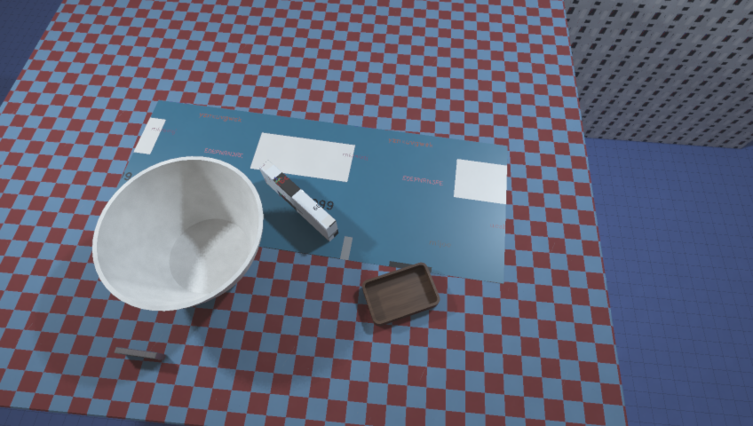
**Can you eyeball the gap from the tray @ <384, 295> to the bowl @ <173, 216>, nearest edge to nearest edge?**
14.3 cm

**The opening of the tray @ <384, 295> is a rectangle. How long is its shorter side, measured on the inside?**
5.4 cm

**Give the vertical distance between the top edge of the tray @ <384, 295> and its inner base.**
1.4 cm

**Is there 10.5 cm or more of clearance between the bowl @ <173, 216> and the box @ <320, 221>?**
no

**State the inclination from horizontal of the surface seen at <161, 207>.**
67 degrees

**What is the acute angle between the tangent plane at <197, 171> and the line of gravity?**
19 degrees

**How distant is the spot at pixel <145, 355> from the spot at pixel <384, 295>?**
30.5 cm

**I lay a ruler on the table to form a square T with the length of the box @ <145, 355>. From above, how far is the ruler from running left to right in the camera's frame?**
83 degrees

